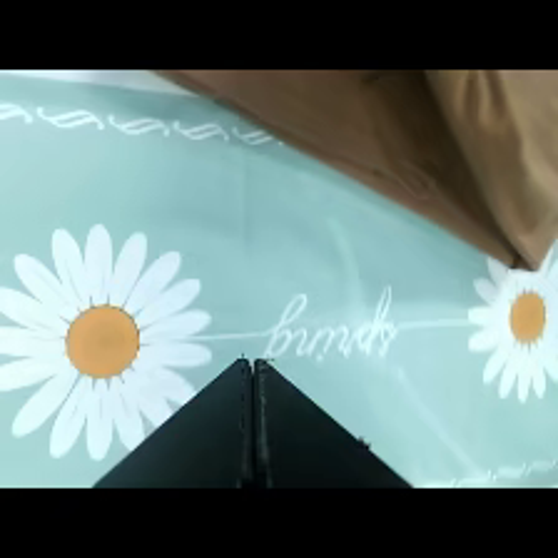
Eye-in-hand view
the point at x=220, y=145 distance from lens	334 mm
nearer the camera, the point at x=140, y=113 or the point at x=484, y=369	The point at x=140, y=113
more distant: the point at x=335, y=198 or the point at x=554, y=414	The point at x=554, y=414
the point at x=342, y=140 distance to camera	366 mm
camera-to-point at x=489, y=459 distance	436 mm
